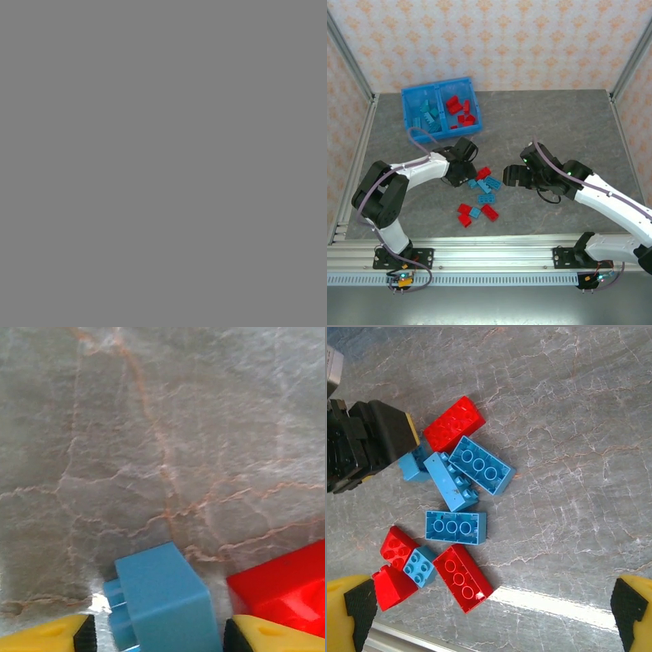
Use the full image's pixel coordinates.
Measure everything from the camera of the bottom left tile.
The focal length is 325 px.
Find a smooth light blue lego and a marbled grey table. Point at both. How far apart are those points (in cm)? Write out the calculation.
Smooth light blue lego: at (164, 621), depth: about 7.5 cm
Marbled grey table: at (144, 435), depth: about 9.2 cm
Difference across the image: about 4.7 cm
Depth difference = 9.2 - 7.5 = 1.7 cm
Straight-line distance = sqrt(difference across the image^2 + depth difference^2) = sqrt(4.7^2 + 1.7^2) = 5.0 cm
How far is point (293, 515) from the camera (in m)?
0.111
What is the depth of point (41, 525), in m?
0.092
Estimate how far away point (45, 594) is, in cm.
9.8
